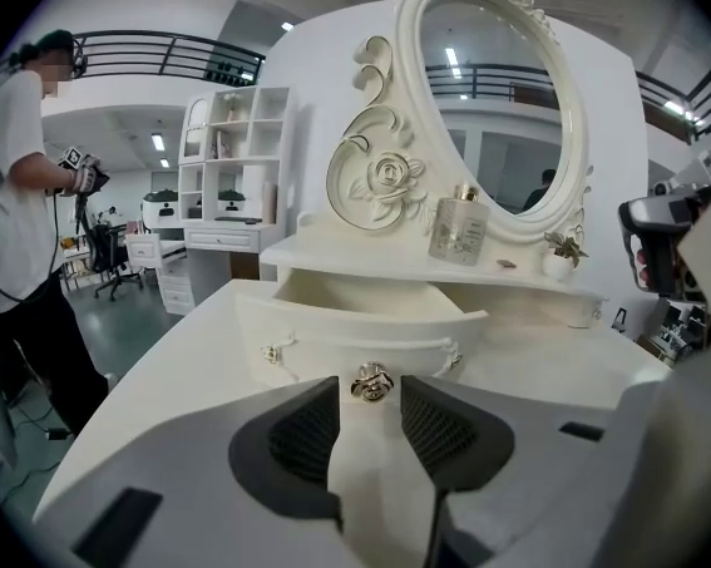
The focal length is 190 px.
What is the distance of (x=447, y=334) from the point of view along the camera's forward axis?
0.11m

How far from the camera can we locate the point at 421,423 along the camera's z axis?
2.89 inches

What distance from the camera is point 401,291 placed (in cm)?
18.3

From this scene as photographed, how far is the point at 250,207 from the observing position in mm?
1620

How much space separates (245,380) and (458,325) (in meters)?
0.17

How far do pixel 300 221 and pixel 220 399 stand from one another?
23.4cm

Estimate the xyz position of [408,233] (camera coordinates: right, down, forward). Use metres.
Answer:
(0.082, -0.079, 0.285)

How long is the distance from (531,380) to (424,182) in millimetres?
307

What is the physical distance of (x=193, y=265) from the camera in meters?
1.16

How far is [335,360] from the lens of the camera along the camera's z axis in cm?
11.3

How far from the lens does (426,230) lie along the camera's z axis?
0.28m

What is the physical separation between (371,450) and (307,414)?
0.251ft

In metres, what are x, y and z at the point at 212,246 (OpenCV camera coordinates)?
(-0.950, -0.252, 1.090)

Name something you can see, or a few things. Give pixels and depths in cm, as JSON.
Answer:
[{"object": "gold knob", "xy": [371, 381], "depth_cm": 11.7}]

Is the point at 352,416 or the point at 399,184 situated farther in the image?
the point at 399,184

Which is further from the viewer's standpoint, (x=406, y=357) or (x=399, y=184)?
(x=399, y=184)

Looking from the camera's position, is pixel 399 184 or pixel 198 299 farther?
pixel 198 299

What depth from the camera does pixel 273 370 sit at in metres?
0.12
